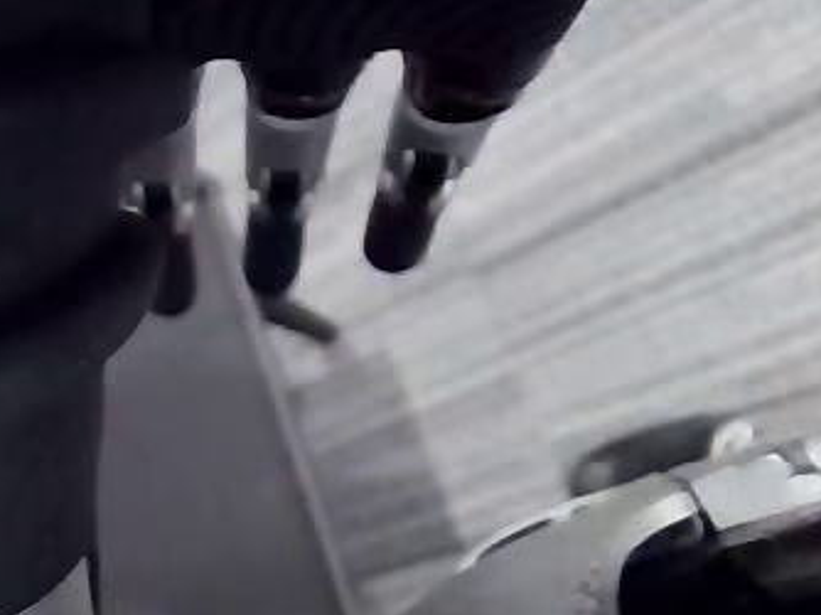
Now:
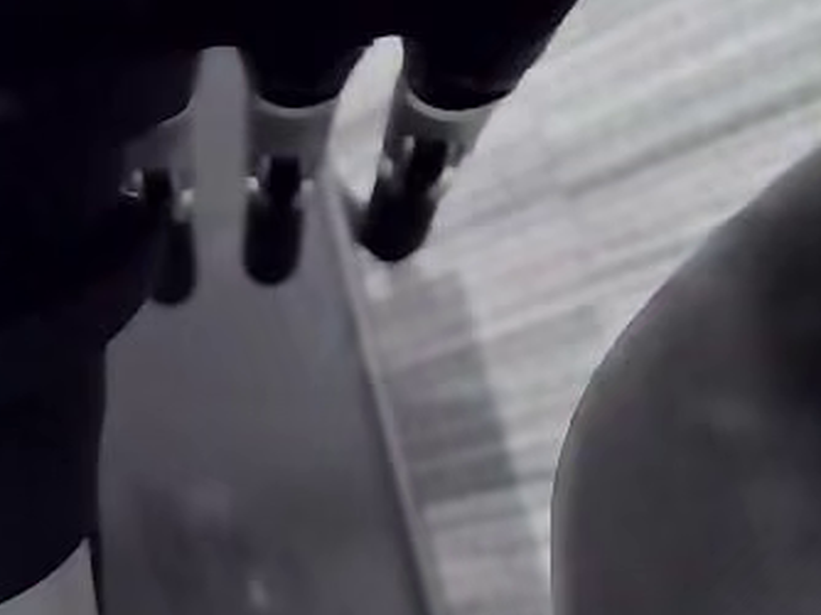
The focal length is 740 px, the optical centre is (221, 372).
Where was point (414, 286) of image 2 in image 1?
[347, 365]
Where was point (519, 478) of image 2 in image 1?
[465, 542]
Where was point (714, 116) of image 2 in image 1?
[602, 193]
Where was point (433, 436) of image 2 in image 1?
[374, 509]
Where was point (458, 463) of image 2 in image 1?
[400, 533]
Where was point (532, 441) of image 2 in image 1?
[472, 506]
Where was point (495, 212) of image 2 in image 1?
[417, 291]
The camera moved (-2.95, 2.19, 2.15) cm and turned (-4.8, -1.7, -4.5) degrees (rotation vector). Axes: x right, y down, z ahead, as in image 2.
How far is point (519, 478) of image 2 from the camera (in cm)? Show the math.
In image 1: (465, 542)
Lens distortion: small
Without the rotation = (465, 542) rotated by (4.8, 1.7, 4.5) degrees = (474, 498)
Parallax in x = 474 − 519 = -45 px
Pixels from centre = 474 − 221 = 253 px
Depth = (focal length × move right − pixels from centre × move ahead) / parallax = (740 × (-2.95) − 253 × 2.15) / (-45) = (-2183 − 543.95) / (-45) = -2726.95 / (-45) = 60.6 cm
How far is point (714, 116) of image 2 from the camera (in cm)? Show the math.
In image 1: (602, 193)
Lens distortion: small
Without the rotation = (602, 193) rotated by (4.8, 1.7, 4.5) degrees = (655, 155)
Parallax in x = 655 − 714 = -59 px
Pixels from centre = 655 − 221 = 434 px
Depth = (focal length × move right − pixels from centre × move ahead) / parallax = (740 × (-2.95) − 434 × 2.15) / (-59) = (-2183 − 933.1) / (-59) = -3116.1 / (-59) = 52.8 cm
